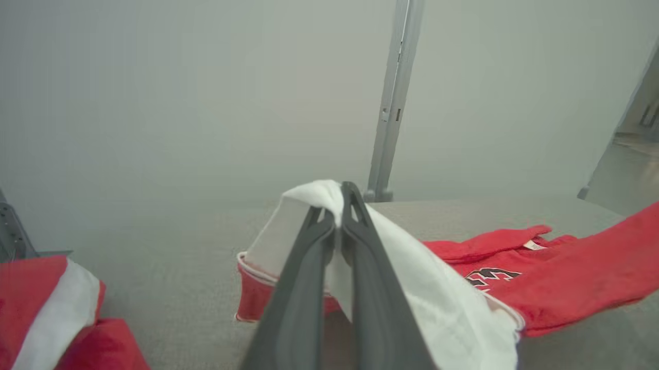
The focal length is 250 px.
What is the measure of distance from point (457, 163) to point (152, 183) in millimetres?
919

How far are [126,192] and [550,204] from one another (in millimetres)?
1040

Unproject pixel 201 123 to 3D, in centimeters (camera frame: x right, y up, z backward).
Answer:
(-31.4, 13.4, -61.6)

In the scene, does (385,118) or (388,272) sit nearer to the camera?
(388,272)

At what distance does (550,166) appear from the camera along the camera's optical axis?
0.94 metres

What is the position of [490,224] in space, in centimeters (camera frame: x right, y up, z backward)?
(29.5, -8.6, -45.0)

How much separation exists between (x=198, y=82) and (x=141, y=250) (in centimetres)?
40.4

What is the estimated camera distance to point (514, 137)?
84.3cm

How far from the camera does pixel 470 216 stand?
0.48m

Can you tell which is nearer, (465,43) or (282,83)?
(282,83)

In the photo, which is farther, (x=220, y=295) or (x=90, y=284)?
(x=220, y=295)

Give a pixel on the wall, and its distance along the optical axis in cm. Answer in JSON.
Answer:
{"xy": [206, 102], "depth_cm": 59.9}

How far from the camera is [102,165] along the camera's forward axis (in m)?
0.60

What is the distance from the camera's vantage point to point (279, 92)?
62.7 cm

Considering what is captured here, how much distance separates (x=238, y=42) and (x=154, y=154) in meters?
0.34

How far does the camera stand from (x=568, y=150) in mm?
923

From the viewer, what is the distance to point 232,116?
0.63 m

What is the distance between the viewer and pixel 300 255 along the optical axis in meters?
0.07
